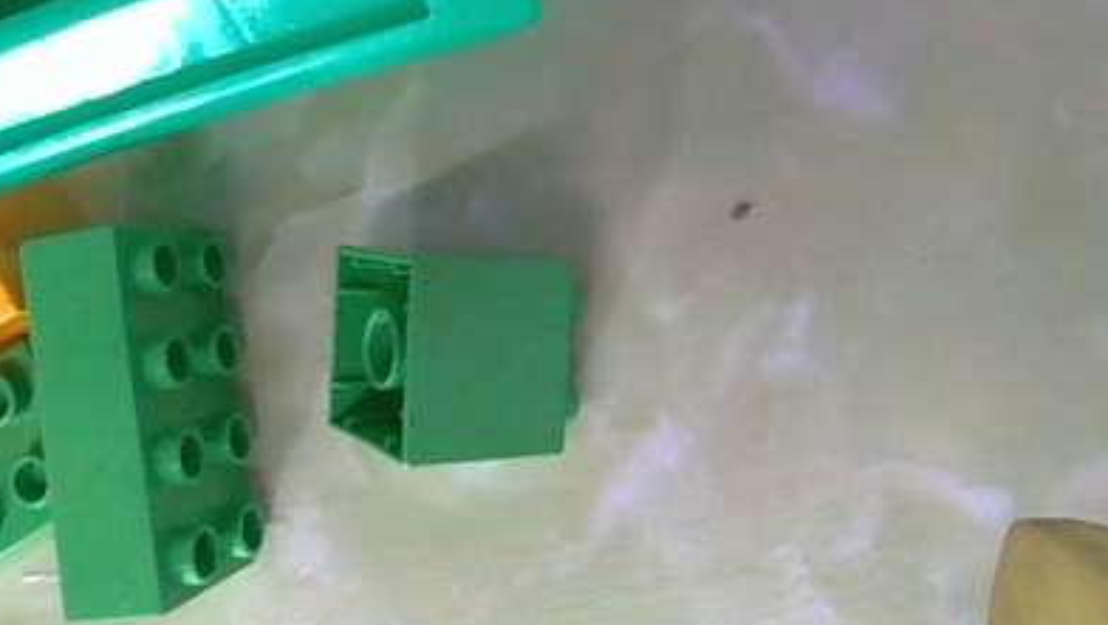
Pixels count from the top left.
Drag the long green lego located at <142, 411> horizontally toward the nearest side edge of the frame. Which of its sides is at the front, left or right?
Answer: left
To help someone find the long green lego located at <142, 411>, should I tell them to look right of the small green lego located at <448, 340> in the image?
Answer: no
